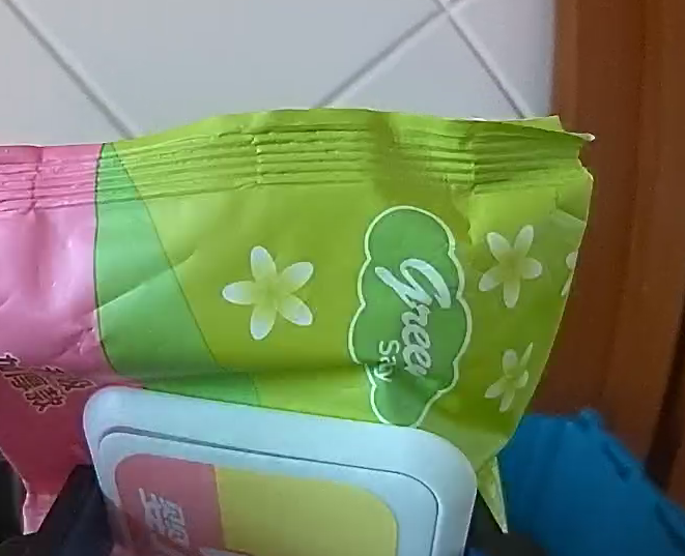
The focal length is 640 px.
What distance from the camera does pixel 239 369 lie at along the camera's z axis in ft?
0.286

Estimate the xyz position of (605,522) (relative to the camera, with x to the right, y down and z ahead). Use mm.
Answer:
(222, 197, 471)

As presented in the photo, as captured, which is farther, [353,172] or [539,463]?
[539,463]

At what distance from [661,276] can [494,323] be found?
79.8 cm

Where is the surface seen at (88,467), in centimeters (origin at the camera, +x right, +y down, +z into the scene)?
(-4.4, 3.3, 10.3)

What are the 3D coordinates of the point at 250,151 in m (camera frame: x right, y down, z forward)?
(-0.012, -0.017, 0.084)

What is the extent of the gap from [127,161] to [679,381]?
952 mm

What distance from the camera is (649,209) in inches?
30.37

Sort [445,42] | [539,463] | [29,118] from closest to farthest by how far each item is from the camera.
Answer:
1. [539,463]
2. [29,118]
3. [445,42]

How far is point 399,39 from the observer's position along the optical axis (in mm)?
793

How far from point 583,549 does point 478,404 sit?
48.9 cm

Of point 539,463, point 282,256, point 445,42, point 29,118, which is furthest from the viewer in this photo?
point 445,42

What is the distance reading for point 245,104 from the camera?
2.494ft

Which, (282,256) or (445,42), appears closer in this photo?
(282,256)

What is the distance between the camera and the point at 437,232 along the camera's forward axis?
0.083m

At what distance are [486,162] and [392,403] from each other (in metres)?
0.036

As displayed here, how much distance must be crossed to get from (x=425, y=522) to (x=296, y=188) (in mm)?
52

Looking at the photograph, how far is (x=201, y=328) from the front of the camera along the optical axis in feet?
0.279

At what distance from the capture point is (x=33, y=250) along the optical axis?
3.44 inches

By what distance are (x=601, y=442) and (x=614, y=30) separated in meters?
0.529

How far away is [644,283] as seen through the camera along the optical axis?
78.3 centimetres

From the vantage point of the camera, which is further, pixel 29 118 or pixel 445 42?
pixel 445 42

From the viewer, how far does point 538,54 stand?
84.3 centimetres
